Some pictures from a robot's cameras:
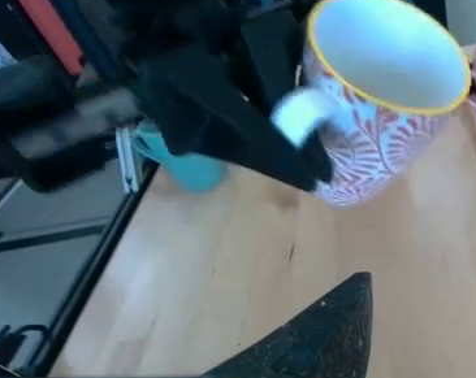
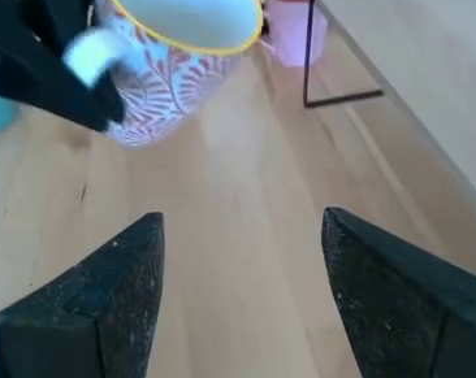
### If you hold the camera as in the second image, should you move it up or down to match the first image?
Up.

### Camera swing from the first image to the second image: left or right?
Right.

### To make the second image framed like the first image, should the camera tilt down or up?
Up.

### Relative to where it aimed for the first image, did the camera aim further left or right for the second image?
Right.

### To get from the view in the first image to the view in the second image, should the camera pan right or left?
Right.

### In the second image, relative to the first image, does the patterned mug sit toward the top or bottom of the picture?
Top.

